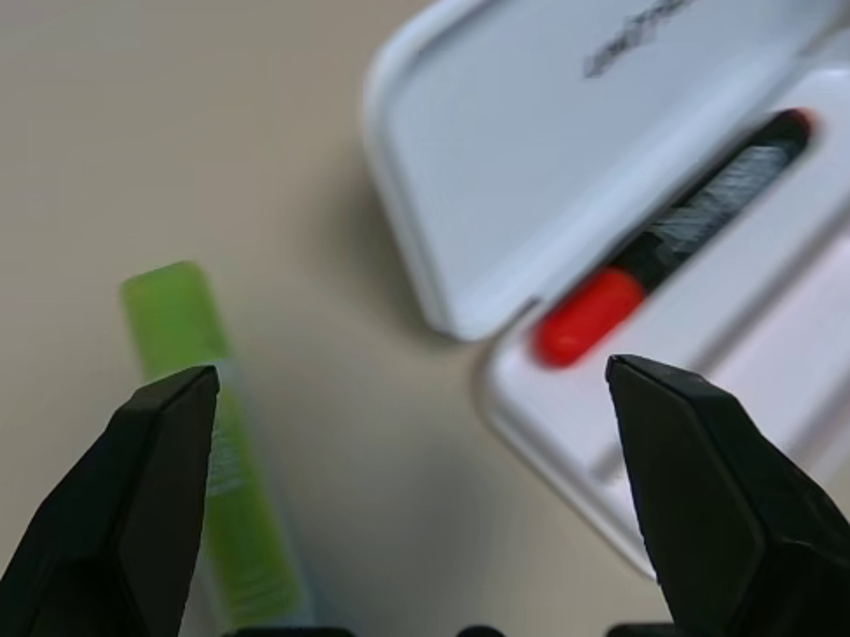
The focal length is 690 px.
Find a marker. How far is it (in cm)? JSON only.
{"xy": [610, 297], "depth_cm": 20.3}
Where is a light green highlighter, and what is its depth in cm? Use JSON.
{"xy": [252, 580], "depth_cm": 17.6}
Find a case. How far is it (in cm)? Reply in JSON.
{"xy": [590, 70], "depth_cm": 17.4}
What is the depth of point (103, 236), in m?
0.210
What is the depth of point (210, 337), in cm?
20.0
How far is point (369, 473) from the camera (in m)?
0.190
